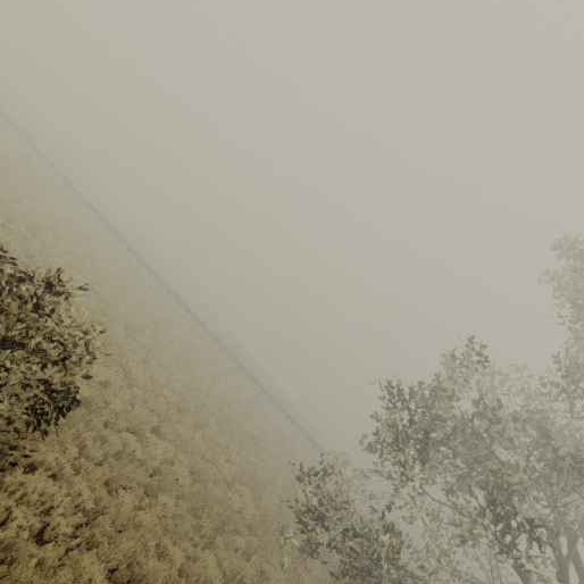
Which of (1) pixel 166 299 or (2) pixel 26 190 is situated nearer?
(2) pixel 26 190

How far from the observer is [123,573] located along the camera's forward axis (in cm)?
671

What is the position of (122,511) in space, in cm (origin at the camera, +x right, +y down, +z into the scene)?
(-349, 450, 751)

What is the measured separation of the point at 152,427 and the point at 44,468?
4801 millimetres

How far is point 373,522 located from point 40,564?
32.5ft

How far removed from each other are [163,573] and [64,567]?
1.94 m

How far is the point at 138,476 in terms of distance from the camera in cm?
872

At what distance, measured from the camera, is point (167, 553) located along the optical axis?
26.2 ft

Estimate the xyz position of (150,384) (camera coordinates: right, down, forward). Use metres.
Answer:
(-5.22, 3.41, 13.40)

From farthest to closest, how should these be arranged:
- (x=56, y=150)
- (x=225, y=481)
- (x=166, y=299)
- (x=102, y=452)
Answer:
(x=56, y=150) → (x=166, y=299) → (x=225, y=481) → (x=102, y=452)

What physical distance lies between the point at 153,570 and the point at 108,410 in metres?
4.39

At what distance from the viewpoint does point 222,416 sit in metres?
17.4

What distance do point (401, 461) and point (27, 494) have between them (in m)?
7.73

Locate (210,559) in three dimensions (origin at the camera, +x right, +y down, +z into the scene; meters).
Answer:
(-1.90, 6.22, 8.56)

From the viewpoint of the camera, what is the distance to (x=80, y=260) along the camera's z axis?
17.9 m

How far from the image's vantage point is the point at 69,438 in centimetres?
801

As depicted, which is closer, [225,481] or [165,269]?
[225,481]

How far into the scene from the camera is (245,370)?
3183cm

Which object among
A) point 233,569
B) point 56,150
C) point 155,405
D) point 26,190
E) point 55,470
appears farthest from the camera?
point 56,150

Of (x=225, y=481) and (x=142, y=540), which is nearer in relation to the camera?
(x=142, y=540)
